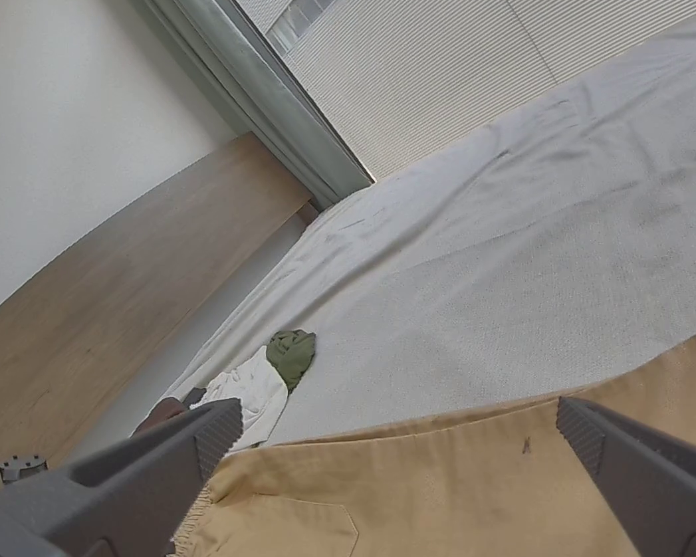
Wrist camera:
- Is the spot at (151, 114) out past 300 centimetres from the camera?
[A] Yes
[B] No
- [B]
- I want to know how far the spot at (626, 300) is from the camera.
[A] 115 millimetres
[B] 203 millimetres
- [B]
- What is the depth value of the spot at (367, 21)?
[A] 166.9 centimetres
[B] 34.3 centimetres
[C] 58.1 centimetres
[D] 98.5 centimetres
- [D]
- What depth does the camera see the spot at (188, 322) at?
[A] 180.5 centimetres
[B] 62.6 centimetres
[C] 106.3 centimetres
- [C]
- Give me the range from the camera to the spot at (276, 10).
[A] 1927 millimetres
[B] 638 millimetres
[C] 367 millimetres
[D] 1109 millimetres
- [D]
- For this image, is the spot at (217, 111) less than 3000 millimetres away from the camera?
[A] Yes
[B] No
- [A]
